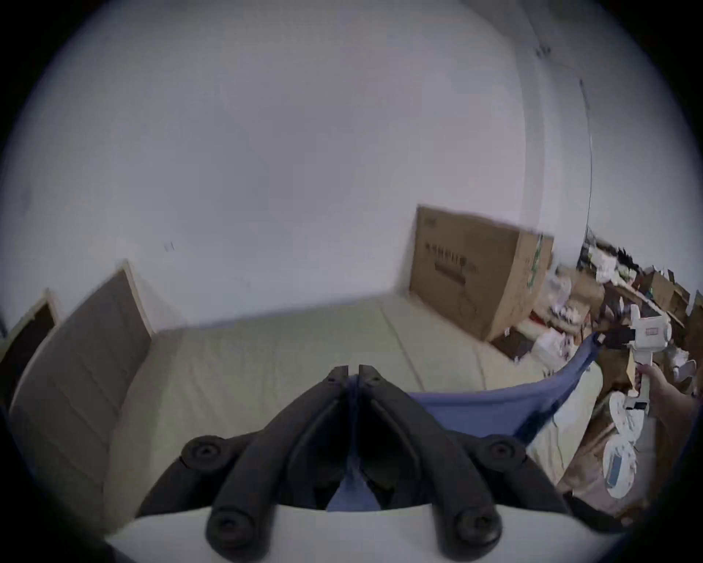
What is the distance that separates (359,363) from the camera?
27.51 inches

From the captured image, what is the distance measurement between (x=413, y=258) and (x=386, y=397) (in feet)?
3.921

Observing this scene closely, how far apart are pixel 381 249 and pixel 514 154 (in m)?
1.540

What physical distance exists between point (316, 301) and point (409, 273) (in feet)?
1.920

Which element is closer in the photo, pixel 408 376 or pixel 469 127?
pixel 408 376

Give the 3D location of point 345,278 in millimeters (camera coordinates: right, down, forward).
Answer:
(-35, -24, 1082)

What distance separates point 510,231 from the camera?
60.4 centimetres

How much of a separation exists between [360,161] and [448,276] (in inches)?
27.30

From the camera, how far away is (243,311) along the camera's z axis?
93.0 centimetres

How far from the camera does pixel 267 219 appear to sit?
822 mm

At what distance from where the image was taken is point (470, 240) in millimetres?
797

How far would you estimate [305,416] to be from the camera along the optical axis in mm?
65

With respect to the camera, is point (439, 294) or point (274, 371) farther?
point (439, 294)

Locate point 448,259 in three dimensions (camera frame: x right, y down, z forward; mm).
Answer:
(472, -111, 942)

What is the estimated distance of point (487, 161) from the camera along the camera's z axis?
112.8 centimetres

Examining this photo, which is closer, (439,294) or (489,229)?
(489,229)

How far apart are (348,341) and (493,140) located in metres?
1.672

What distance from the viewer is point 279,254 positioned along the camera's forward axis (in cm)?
90.3

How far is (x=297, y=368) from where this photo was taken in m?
0.664

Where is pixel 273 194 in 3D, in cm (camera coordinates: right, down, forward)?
(-32.9, -37.1, 78.9)

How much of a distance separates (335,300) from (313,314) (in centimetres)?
17.2
